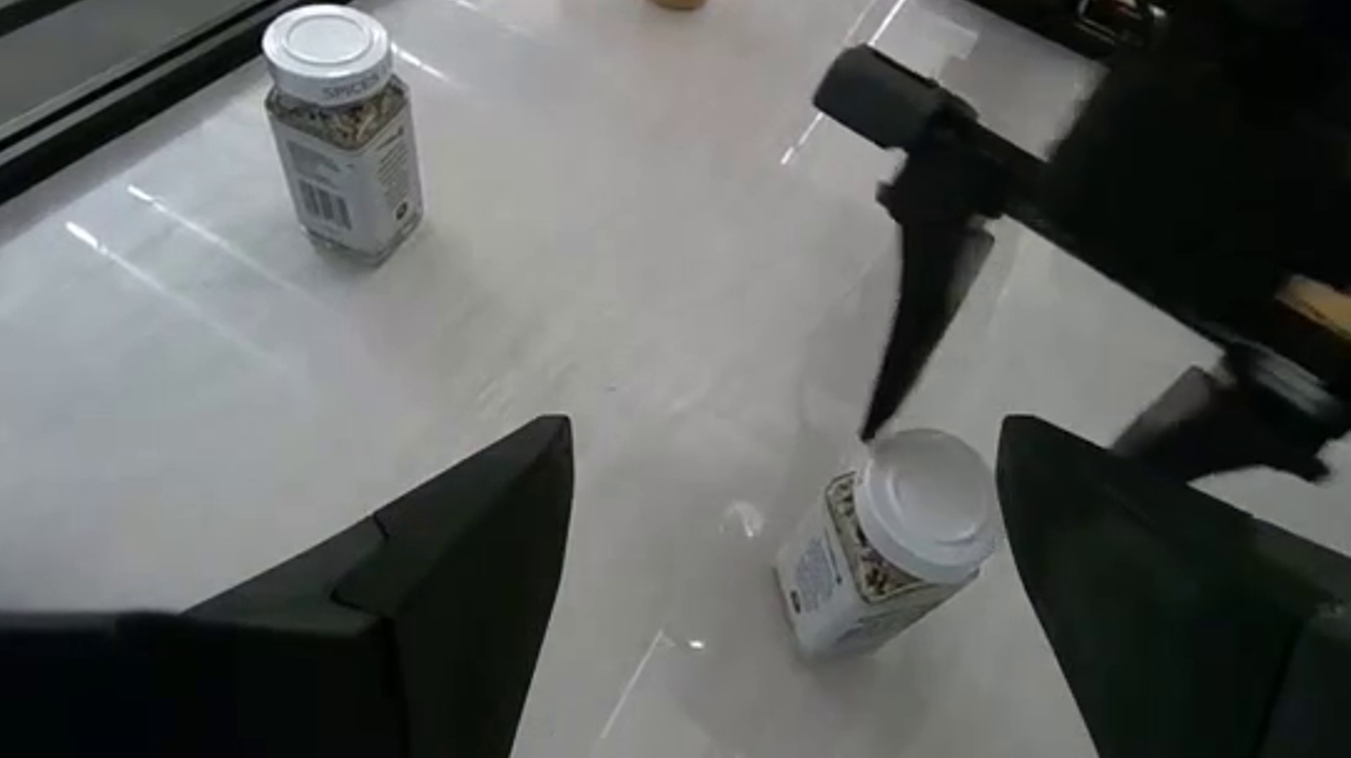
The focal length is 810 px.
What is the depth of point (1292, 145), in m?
0.135
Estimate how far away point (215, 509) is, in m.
0.301
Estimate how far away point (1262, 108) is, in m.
0.139
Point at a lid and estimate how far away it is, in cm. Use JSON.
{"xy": [325, 43], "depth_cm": 30.3}
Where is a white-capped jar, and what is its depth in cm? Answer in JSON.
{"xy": [342, 95], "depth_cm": 30.2}
